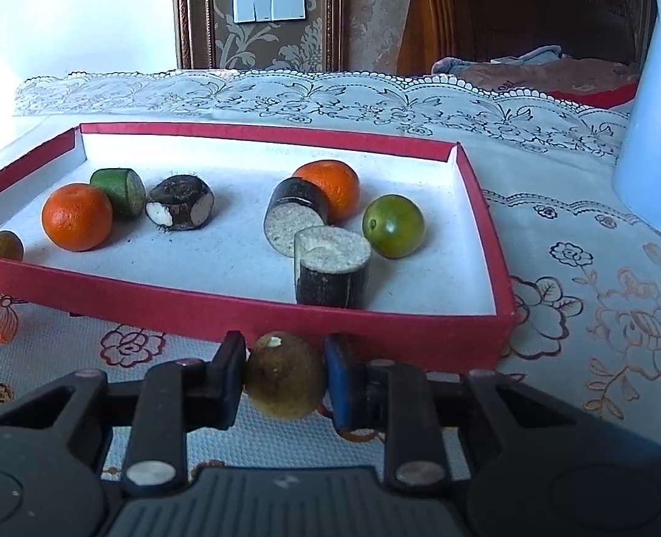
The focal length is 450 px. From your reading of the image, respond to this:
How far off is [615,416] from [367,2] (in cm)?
120.7

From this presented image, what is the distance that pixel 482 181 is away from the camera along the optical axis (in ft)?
1.164

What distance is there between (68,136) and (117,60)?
2.090 ft

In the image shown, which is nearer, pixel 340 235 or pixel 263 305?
pixel 263 305

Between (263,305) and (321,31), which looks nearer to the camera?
(263,305)

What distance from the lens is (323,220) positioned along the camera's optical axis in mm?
242

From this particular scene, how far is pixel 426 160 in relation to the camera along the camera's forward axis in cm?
33.0

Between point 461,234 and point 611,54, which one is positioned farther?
point 611,54

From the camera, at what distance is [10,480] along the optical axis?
4.7 centimetres

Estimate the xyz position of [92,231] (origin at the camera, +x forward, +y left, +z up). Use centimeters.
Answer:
(24.1, 13.8, 2.0)

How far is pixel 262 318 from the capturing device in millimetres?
182

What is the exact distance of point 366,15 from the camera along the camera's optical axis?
110.9cm

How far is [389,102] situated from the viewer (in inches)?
21.06

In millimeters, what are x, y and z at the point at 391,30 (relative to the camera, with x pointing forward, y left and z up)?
(1181, -187, 673)

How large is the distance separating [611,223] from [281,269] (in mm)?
254

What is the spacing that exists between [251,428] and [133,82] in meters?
0.615

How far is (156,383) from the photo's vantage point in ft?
0.277

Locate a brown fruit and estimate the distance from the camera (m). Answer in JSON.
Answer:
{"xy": [283, 376], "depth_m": 0.124}
